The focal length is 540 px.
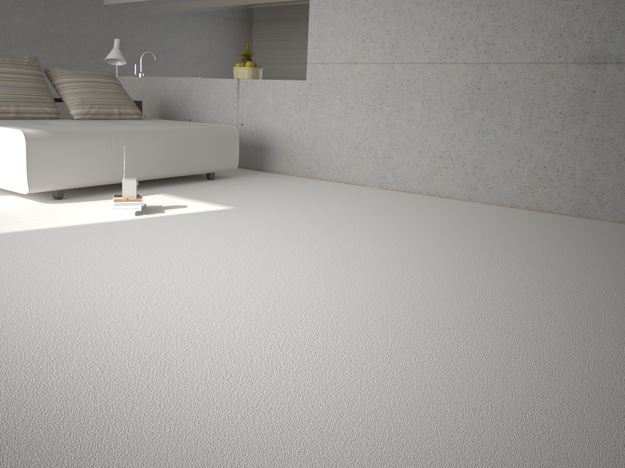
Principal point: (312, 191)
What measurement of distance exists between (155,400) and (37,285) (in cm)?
109

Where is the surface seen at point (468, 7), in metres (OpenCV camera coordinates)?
(1.32, -1.56, 4.56)

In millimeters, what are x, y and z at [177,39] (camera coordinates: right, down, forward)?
(-2400, -2695, 9577)

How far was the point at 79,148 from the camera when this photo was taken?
13.0 feet

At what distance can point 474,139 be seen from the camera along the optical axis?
15.3ft

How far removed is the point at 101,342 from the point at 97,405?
379 mm

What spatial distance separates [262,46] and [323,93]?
6016mm

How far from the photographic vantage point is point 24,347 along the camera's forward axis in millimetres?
1702

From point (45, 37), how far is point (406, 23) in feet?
17.8

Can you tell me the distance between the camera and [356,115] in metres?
5.29

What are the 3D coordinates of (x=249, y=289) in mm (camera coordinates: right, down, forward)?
(-270, 421, 2307)

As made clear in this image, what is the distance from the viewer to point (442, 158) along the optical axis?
484 cm

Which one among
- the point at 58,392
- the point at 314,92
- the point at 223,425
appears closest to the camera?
the point at 223,425

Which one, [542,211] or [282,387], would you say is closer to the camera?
[282,387]

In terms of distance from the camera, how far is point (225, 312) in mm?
2044

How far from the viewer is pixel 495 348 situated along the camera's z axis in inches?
72.6

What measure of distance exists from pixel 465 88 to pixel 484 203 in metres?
1.01

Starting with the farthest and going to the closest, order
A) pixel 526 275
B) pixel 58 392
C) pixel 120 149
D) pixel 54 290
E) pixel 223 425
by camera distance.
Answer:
1. pixel 120 149
2. pixel 526 275
3. pixel 54 290
4. pixel 58 392
5. pixel 223 425

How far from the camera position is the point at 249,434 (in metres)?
1.31

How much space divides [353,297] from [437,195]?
2834 millimetres

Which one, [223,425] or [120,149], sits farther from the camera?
[120,149]

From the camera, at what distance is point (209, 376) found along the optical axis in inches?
61.9

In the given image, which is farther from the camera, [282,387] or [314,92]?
[314,92]
